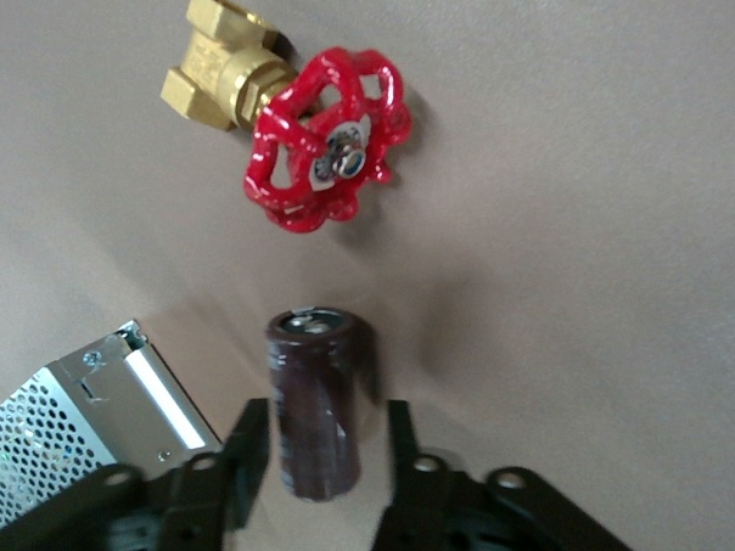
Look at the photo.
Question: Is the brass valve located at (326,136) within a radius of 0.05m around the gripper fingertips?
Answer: No

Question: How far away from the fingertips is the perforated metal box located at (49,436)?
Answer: 0.12m

